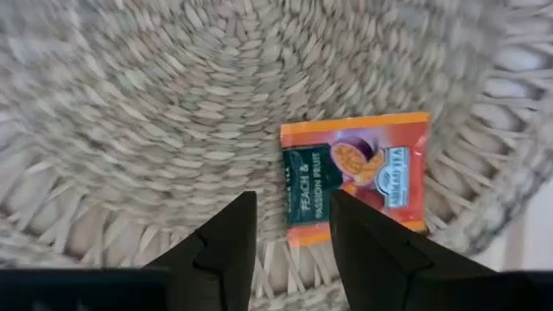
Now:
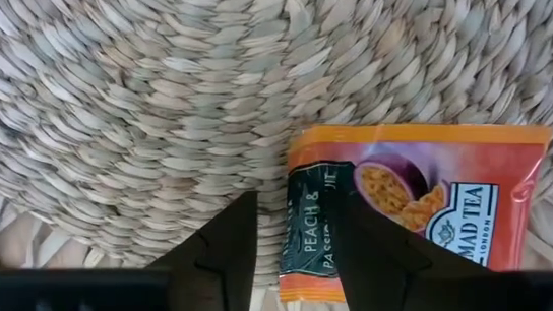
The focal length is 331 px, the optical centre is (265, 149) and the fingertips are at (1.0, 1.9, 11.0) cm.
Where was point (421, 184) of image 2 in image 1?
[370, 152]
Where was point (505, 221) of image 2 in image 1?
[413, 166]
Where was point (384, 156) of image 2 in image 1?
[347, 138]
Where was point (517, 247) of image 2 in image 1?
[421, 180]
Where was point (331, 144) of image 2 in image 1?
[314, 133]
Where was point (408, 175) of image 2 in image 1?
[362, 148]
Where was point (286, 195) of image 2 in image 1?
[286, 170]
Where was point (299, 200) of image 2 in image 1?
[295, 172]
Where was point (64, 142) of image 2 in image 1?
[134, 148]
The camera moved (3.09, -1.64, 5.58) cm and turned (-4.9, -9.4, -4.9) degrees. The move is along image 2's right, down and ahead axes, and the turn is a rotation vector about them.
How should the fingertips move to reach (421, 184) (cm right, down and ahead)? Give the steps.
Match in image 1: (370, 152)
Lens distortion: small
With the camera's turn undone = (370, 152) rotated by (4.9, 9.4, 4.9) degrees = (434, 135)
Parallax in y = 135 - 184 = -49 px
Pixels from centre = 135 - 149 = -14 px
Depth = (focal length * move down - pixels from centre * move ahead) / parallax = (331 * (-1.64) - (-14) * 5.58) / (-49) = (-542.84 - (-78.12)) / (-49) = -464.72 / (-49) = 9.5 cm
Right of the camera = (x - centre x) * depth / focal length = (421 - 265) * 9.5 / 331 = 4.5 cm
Down from the camera = (y - centre y) * depth / focal length = (184 - 149) * 9.5 / 331 = 1.0 cm
From the fingertips = (right, down, depth) - fingertips = (4.5, 1.0, 9.5) - (1.0, 1.9, 11.0) = (3.5, -0.9, -1.5) cm
Is that point where the fingertips would close? maybe
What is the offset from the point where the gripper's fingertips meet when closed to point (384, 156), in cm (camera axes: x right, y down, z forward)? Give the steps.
Match in image 1: (347, 138)
Lens distortion: small
With the camera's turn undone = (347, 138) rotated by (4.9, 9.4, 4.9) degrees = (410, 118)
Parallax in y = 118 - 156 = -38 px
Pixels from centre = 118 - 149 = -31 px
Depth = (focal length * move down - pixels from centre * move ahead) / parallax = (331 * (-1.64) - (-31) * 5.58) / (-38) = (-542.84 - (-172.98)) / (-38) = -369.86 / (-38) = 9.7 cm
Right of the camera = (x - centre x) * depth / focal length = (384 - 265) * 9.7 / 331 = 3.5 cm
Down from the camera = (y - centre y) * depth / focal length = (156 - 149) * 9.7 / 331 = 0.2 cm
From the fingertips = (right, down, depth) - fingertips = (3.5, 0.2, 9.7) - (1.0, 1.9, 11.0) = (2.5, -1.7, -1.3) cm
Is that point where the fingertips would close? no
